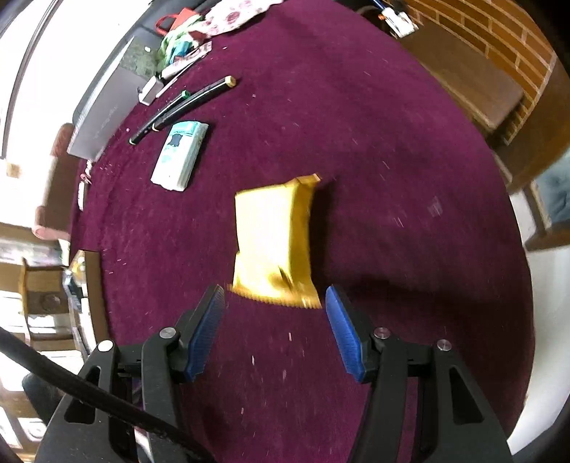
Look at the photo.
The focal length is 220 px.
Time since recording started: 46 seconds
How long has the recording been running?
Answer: The recording has been running for 46 seconds.
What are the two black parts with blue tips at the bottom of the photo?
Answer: The gripper's fingers
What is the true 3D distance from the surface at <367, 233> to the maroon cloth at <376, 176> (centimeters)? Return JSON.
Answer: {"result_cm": 3.8}
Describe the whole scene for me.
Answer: A table covered with a dark purple or maroon cloth is seen from above, with small patches of light scattered across it. A yellow-orange item lies near the middle, with a pale rectangular item, dark pen-like sticks and some clutter further back. Two black gripper fingers with blue tips reach in from the bottom.
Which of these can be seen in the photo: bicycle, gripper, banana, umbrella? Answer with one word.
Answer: Gripper
